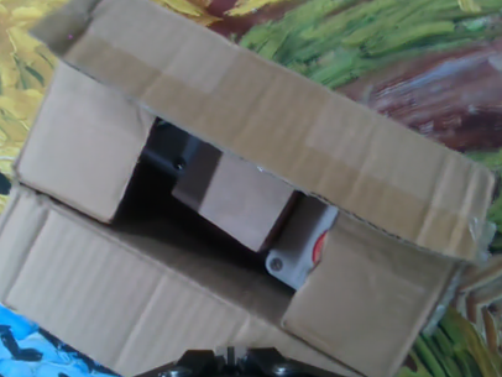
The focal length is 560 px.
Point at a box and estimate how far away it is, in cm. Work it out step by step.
Pixel: (136, 292)
Opposite edges: (30, 135), (419, 327)
Span in the image = √((419 − 30)² + (327 − 135)²) = 434 px
Actual span ≈ 20.4 cm
Distance from the camera = focal length × actual span / span in the image = 560 × 20.4 / 434 = 26.3 cm
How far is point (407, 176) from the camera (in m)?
0.235
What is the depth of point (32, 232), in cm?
27.4
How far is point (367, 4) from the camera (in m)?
0.388
